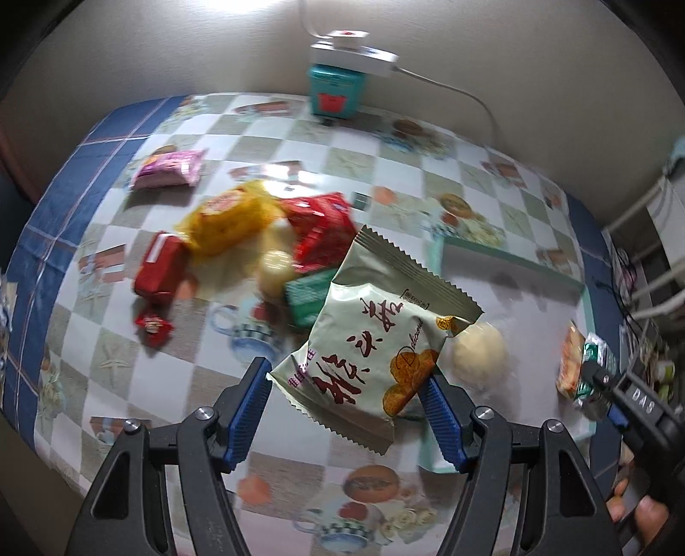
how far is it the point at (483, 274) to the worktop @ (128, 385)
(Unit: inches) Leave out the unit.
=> 15.8
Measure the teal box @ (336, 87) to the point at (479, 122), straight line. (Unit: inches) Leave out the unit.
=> 10.5
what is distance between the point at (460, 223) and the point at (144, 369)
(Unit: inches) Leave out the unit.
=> 15.4
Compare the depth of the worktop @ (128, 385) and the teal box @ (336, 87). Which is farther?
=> teal box
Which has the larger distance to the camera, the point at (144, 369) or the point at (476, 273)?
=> point at (476, 273)
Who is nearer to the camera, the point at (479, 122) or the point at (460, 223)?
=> point at (460, 223)
